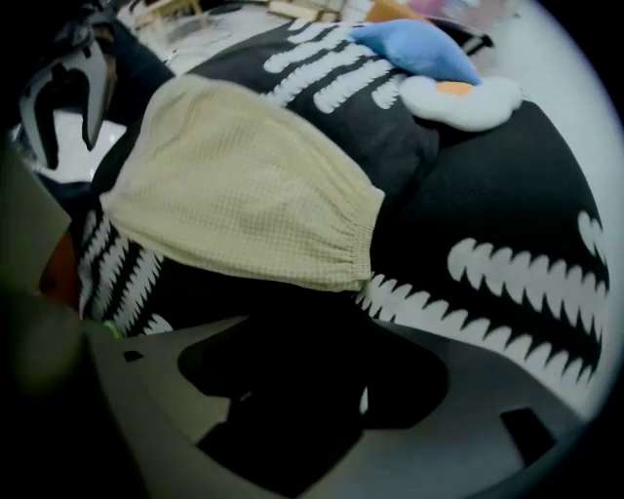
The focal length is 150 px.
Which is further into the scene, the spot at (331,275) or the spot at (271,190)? the spot at (331,275)
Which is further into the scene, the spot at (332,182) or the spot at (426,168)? the spot at (426,168)
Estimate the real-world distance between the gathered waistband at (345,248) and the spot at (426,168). Close to 0.239 m.
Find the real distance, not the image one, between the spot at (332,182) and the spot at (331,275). I get 0.091 m.
